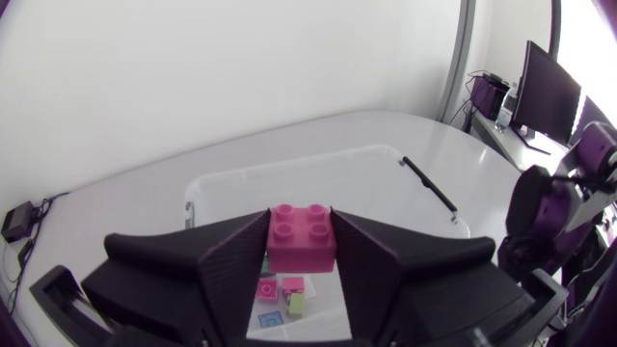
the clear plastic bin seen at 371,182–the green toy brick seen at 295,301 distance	0.208 meters.
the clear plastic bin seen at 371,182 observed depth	0.322 meters.
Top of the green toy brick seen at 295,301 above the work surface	0.035 meters.
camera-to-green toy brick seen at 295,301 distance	0.252 meters.
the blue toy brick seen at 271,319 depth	0.238 meters.
